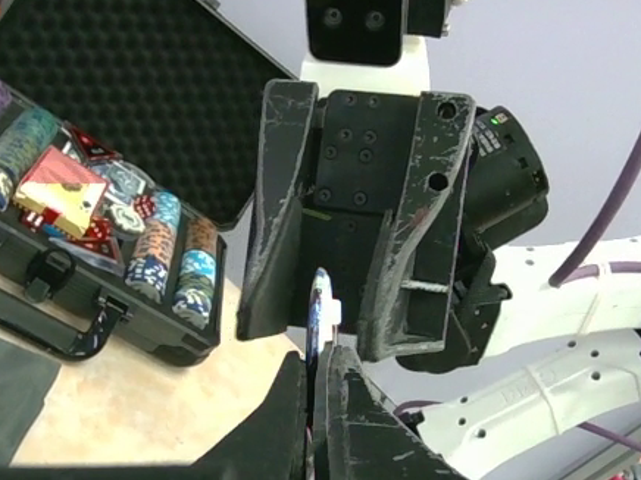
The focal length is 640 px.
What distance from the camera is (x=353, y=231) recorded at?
26.3 cm

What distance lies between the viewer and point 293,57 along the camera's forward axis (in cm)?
80.9

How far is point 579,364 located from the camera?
1.641ft

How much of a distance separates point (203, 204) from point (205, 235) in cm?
6.5

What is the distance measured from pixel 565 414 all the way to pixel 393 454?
473 millimetres

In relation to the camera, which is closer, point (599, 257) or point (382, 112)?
point (382, 112)

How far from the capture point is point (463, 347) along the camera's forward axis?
1.258 ft

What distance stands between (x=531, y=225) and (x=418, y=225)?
0.558 ft

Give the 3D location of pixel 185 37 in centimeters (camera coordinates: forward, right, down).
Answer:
(73.3, -15.2, -22.8)

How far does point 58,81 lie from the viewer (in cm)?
69.9

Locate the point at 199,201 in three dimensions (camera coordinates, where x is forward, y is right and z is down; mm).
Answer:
(771, -146, -45)

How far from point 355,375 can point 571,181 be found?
70.7 centimetres

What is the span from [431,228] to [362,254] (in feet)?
0.10

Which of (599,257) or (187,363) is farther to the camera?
(187,363)

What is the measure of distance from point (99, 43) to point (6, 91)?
113mm

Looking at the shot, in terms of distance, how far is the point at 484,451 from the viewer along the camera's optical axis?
1.661 ft

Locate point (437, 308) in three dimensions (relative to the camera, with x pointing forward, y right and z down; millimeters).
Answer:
(248, 46, 27)

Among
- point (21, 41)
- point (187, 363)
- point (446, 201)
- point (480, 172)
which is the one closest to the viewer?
point (446, 201)

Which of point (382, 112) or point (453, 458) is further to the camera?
point (453, 458)

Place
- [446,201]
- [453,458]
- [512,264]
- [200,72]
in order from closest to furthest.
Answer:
[446,201] → [512,264] → [453,458] → [200,72]

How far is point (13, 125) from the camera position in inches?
24.51

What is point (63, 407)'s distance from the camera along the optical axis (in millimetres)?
498

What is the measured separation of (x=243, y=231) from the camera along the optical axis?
86.7 centimetres
